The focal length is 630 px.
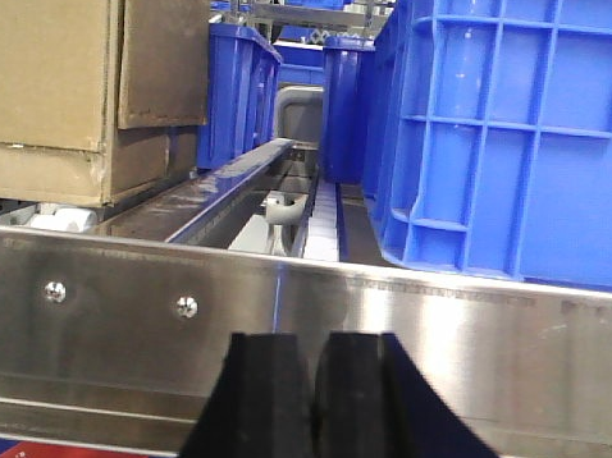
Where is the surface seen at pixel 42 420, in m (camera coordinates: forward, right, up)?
(0.283, -0.115, -0.084)

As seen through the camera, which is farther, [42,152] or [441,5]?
[42,152]

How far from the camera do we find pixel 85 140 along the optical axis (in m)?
0.413

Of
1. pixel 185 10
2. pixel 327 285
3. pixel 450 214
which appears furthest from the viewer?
pixel 185 10

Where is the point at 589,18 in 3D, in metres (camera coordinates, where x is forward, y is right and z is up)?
(0.300, 0.135, 0.101)

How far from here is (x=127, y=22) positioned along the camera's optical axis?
1.375 feet

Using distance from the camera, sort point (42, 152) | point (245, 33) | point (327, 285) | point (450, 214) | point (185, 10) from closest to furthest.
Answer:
point (327, 285)
point (450, 214)
point (42, 152)
point (185, 10)
point (245, 33)

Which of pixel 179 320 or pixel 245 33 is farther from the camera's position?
pixel 245 33

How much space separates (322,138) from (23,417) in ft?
1.848

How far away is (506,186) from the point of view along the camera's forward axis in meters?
0.321

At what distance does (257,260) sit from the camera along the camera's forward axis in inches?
10.31

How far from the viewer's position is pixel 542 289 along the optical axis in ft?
0.845

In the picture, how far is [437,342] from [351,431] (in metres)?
0.193

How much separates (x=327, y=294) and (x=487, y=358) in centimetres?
7.3

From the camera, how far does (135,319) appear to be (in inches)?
10.80

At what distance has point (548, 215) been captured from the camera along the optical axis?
1.057 ft

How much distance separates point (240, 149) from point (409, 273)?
54.3 cm

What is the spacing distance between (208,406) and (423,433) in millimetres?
30

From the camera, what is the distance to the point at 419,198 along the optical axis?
327 millimetres

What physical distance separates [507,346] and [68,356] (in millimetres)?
188

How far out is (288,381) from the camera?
97mm

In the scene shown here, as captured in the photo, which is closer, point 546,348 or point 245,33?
point 546,348

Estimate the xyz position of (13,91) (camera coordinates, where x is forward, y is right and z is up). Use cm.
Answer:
(40.6, -18.7, 8.8)
